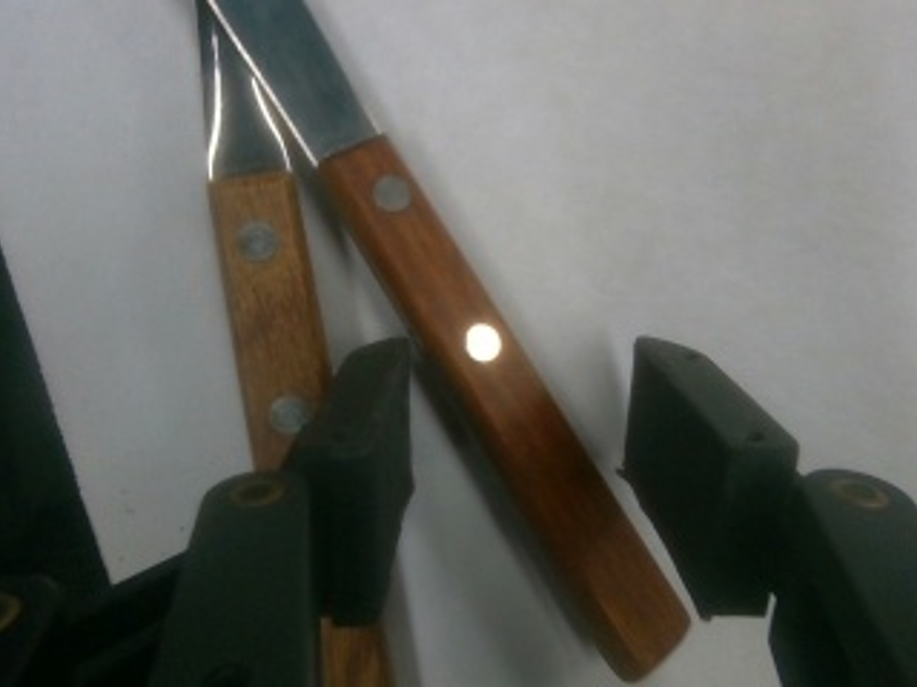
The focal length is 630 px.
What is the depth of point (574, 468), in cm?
9.5
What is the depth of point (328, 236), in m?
0.110
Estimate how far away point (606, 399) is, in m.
0.115
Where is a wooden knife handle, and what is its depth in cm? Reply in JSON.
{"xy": [603, 565], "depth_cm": 9.9}
